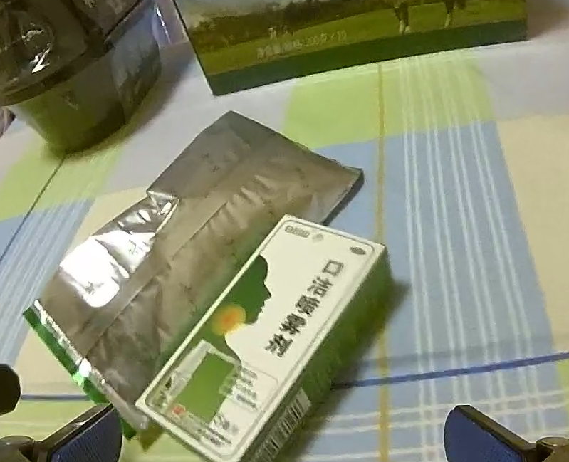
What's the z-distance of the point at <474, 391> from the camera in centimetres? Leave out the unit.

20.0

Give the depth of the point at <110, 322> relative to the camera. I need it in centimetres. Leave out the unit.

23.1

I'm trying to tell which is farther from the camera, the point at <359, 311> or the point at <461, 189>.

point at <461, 189>

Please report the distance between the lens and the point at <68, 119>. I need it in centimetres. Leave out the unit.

42.6

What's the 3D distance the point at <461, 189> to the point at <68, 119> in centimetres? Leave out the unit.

32.3

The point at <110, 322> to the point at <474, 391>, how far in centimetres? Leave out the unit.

16.1

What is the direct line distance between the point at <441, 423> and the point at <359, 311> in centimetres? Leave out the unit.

5.8

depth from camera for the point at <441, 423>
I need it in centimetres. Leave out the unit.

19.4

